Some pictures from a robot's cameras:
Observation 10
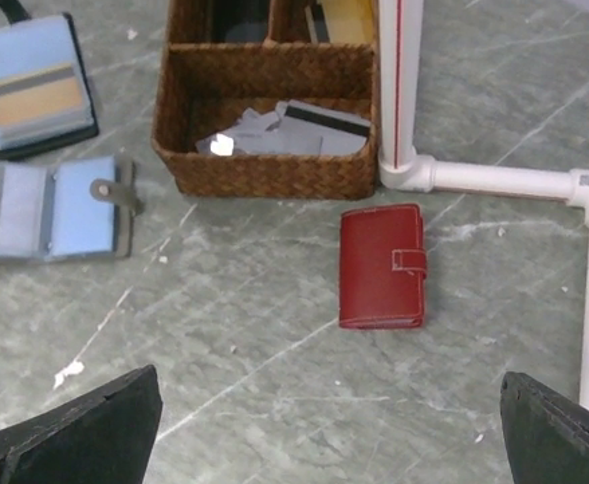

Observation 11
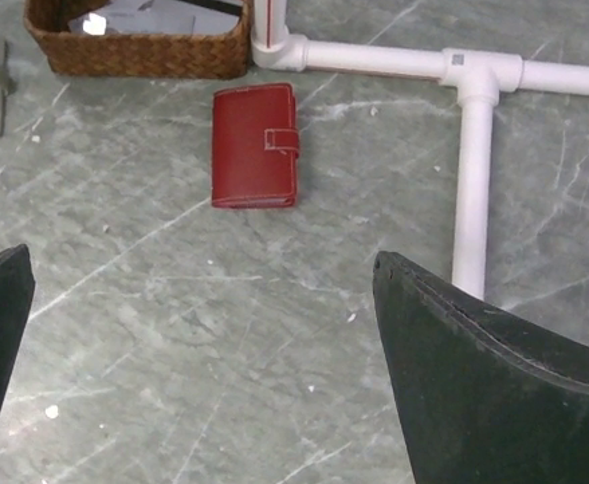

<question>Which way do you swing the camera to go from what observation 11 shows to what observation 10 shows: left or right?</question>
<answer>Left</answer>
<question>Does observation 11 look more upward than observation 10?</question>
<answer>No</answer>
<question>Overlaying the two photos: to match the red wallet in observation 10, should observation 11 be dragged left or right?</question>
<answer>Right</answer>
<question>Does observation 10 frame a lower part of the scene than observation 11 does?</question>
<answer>No</answer>
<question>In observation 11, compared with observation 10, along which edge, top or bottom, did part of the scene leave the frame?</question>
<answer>Top</answer>
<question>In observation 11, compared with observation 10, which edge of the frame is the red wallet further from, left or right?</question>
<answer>Right</answer>
